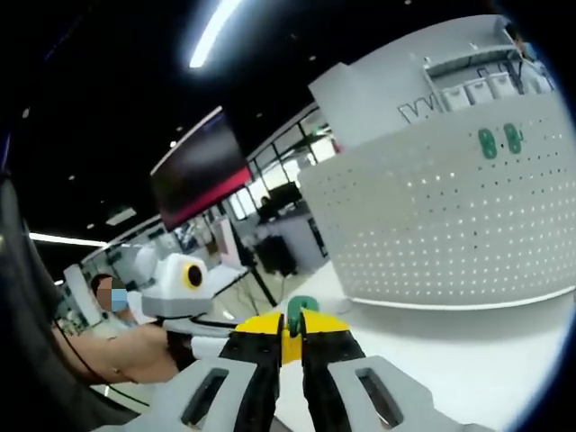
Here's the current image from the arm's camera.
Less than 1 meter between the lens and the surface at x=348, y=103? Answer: nope
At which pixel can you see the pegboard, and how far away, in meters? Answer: x=431, y=216, 0.254 meters
